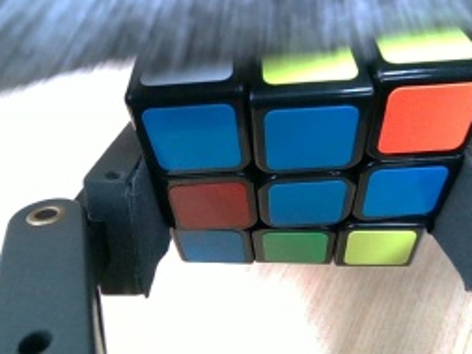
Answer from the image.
### teleop here, will the colour cube at (303, 144) fit between the pads at 0.087 m open? Reply YES or NO.
YES

